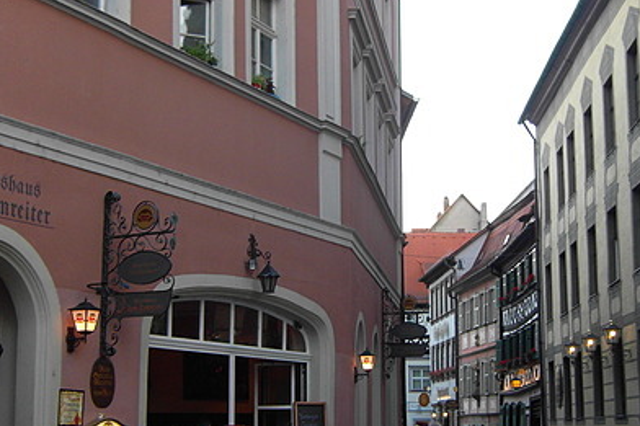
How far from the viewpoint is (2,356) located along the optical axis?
1201cm

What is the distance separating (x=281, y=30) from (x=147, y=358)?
629cm

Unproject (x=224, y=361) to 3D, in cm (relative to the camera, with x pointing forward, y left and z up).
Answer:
(1554, 133, -206)

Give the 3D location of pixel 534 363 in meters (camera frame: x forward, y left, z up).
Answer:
(41.97, -8.06, -5.64)

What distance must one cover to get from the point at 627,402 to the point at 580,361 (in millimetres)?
5776

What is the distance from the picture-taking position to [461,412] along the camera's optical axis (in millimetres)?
58832

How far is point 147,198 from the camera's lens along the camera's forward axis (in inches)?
539

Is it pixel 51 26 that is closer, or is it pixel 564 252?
pixel 51 26

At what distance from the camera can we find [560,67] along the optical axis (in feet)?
114

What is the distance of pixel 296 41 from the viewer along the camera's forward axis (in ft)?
57.9

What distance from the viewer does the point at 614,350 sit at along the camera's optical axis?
28.5m

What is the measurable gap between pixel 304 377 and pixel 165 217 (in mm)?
4707

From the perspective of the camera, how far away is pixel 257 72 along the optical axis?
55.4 feet

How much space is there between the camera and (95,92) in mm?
13106

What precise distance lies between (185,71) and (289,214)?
9.97 ft

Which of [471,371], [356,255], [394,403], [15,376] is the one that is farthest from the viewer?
[471,371]

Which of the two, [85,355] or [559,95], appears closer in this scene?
[85,355]

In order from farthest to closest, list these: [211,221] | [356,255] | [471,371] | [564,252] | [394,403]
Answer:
[471,371], [564,252], [394,403], [356,255], [211,221]

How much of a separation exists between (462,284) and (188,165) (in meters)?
44.9

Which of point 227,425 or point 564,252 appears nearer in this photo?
point 227,425

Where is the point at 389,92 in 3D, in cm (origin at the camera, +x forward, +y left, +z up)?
(2691, -165, 286)

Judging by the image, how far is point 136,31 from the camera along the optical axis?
13661 millimetres

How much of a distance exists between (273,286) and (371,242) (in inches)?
279
